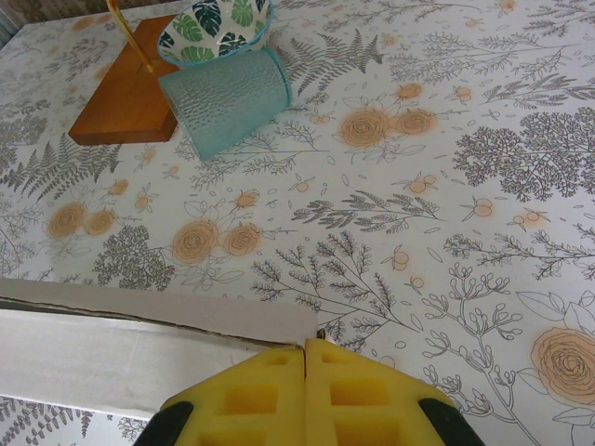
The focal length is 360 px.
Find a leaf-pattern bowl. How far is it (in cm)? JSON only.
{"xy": [214, 28], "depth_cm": 40.6}
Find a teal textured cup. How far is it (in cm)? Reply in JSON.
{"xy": [221, 98], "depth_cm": 29.0}
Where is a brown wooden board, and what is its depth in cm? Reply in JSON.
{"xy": [126, 111], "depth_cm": 38.4}
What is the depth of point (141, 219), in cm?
32.1
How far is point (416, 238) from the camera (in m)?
0.250
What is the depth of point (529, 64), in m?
0.308
